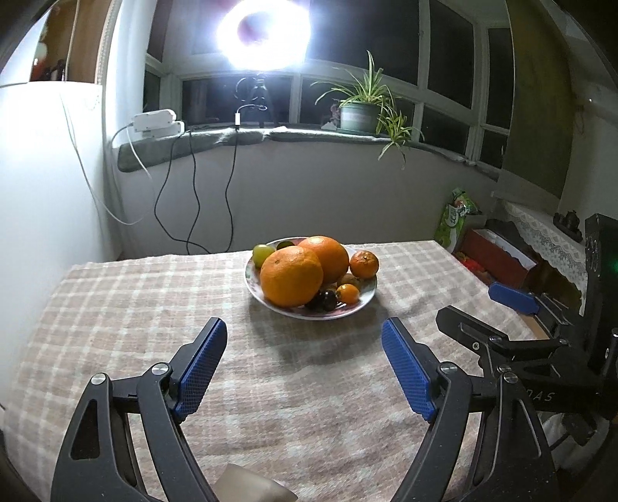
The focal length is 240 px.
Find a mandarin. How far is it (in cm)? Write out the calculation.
Position in the image: (364, 263)
Edge pixels: (349, 265), (379, 265)
Size in the image = 379 − 349 = 30 px
Physical size ≈ 3.9 cm
Depth = focal length × physical size / size in the image = 240 × 3.9 / 30 = 31.2 cm
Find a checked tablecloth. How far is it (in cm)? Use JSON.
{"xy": [154, 309], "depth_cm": 26.6}
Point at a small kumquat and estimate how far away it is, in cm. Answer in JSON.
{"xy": [347, 293], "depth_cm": 27.1}
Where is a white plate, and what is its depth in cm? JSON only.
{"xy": [367, 299], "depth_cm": 27.4}
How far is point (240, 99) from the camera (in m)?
1.11
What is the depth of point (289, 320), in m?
0.28
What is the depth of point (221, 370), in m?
0.21
